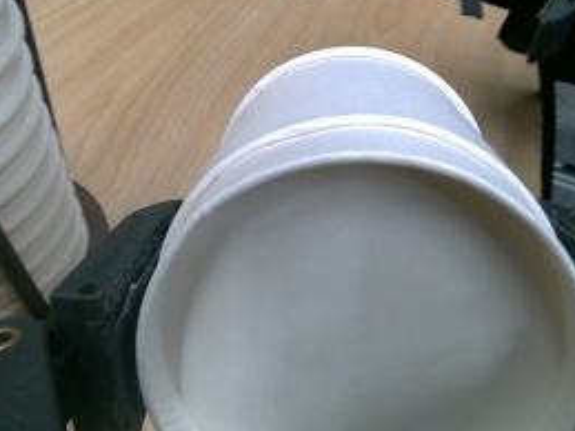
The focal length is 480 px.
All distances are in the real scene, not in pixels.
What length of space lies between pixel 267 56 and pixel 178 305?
0.997 ft

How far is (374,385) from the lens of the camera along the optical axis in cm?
7.3

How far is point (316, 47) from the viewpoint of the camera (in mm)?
361

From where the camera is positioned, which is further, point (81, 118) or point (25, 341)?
point (81, 118)

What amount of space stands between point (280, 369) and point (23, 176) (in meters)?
0.118

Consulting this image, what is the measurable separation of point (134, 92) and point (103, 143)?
0.048 metres

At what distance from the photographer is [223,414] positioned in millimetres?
78

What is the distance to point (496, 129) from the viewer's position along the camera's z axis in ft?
1.076

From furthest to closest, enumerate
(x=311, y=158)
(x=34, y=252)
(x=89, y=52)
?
(x=89, y=52)
(x=34, y=252)
(x=311, y=158)

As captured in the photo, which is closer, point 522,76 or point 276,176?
point 276,176

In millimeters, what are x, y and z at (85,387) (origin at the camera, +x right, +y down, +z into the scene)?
(-29, 25, 71)

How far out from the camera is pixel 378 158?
61mm

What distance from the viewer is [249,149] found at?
0.070m

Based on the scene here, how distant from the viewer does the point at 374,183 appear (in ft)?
0.206

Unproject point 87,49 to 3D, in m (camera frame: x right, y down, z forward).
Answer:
(-0.132, -0.110, 0.320)

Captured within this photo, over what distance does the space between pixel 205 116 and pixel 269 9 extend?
0.145 meters

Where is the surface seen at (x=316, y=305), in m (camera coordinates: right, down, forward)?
(0.004, 0.013, 0.068)

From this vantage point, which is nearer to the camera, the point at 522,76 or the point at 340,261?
the point at 340,261

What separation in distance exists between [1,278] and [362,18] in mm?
340

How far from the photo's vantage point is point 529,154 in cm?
31.5

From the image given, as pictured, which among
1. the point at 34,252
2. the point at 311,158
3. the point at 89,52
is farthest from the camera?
the point at 89,52

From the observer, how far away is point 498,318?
6.6 centimetres

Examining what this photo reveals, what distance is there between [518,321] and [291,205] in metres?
0.035
